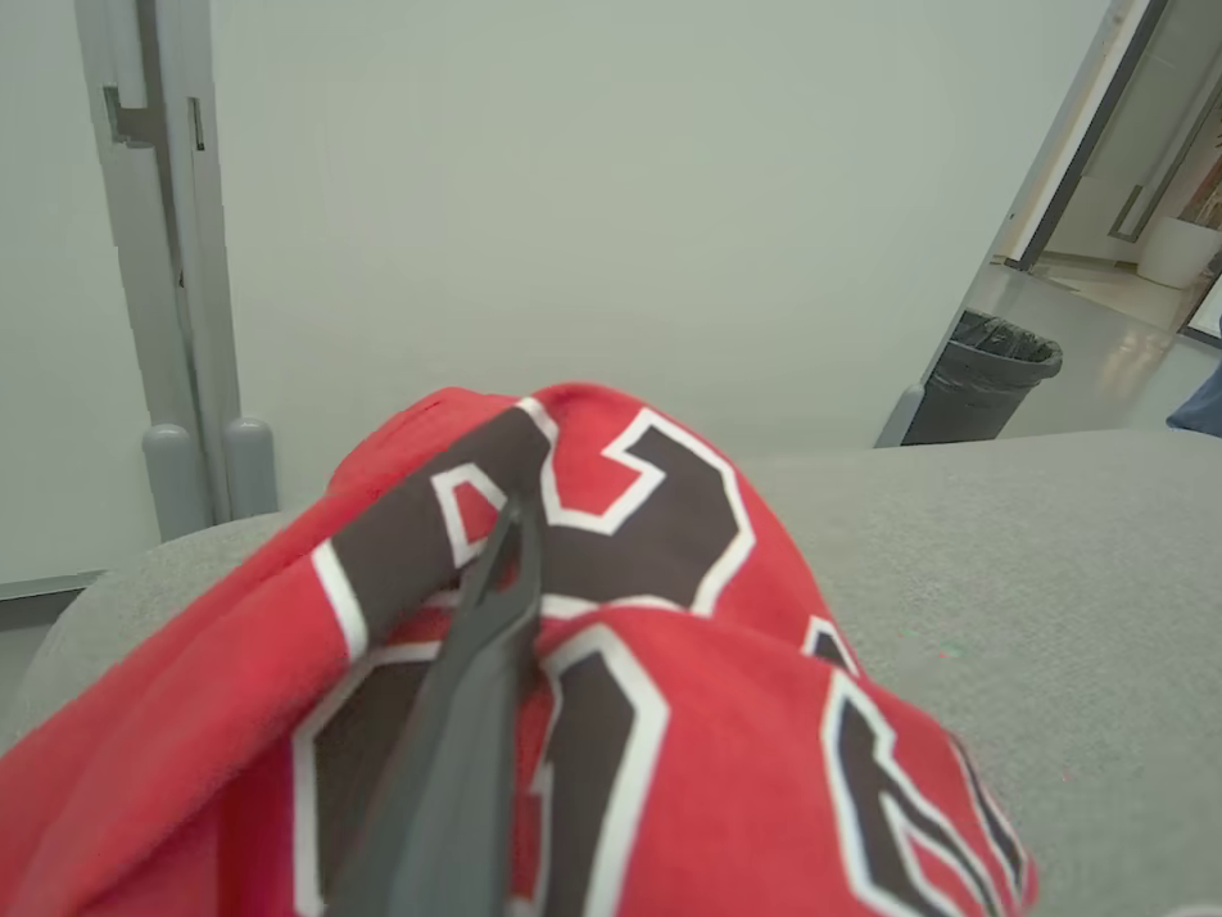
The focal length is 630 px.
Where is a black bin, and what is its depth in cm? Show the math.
Location: (991, 374)
Endpoints: (932, 370), (1015, 412)
Span in pixels = sqrt((1015 - 932)^2 + (412 - 370)^2) = 93 px
True span: about 13.9 cm
Distance from the camera = focal length * true span / span in pixels = 630 * 13.9 / 93 = 94.2 cm
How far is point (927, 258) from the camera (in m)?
0.795
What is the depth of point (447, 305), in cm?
58.7
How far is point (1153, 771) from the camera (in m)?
0.227
